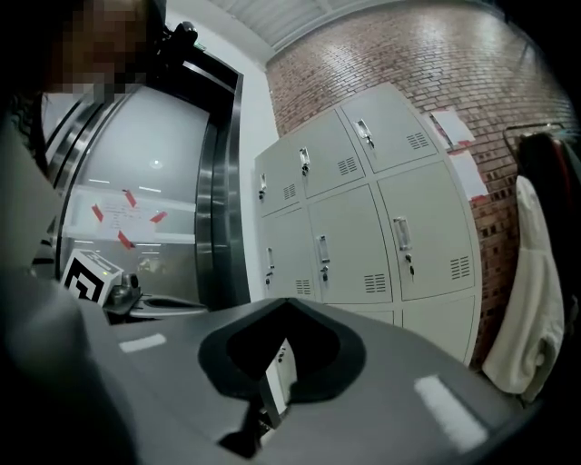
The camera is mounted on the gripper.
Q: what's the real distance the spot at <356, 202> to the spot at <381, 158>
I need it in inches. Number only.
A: 7.7
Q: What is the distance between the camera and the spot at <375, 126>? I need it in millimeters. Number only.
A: 422
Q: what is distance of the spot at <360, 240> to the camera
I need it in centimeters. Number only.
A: 44.7
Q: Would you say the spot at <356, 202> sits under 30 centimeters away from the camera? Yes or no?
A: No
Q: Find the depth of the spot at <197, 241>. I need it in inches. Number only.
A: 26.0
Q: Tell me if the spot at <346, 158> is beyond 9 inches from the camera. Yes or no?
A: Yes
